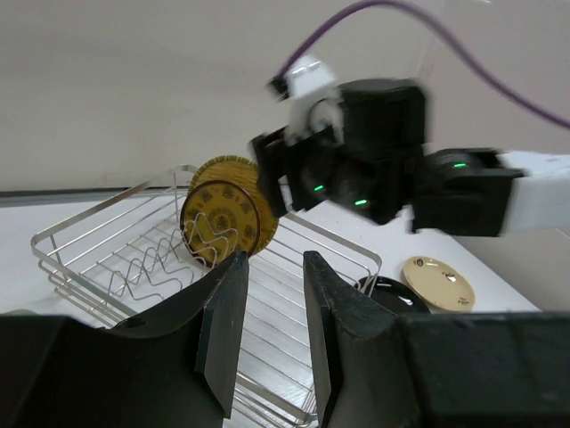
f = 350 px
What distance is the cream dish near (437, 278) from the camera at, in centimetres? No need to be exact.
Around 73 centimetres.
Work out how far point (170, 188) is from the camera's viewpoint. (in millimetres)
Around 759 millimetres.
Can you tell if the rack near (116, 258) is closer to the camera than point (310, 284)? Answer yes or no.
No.
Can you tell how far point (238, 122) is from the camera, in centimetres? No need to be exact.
Around 78 centimetres.
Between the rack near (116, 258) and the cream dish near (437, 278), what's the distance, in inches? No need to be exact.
Around 25 inches.
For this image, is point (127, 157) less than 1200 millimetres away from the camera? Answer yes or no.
Yes.
